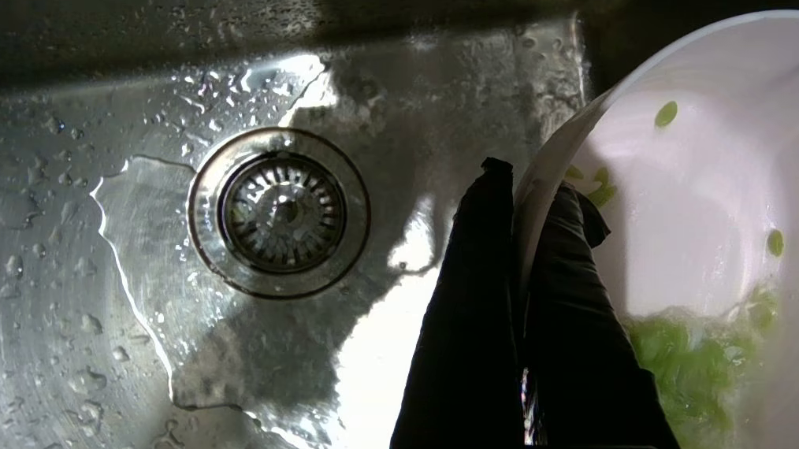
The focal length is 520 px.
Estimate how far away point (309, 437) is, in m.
0.374
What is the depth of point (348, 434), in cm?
38.0
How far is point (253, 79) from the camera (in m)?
0.339
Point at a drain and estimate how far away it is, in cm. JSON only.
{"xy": [278, 198], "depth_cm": 35.3}
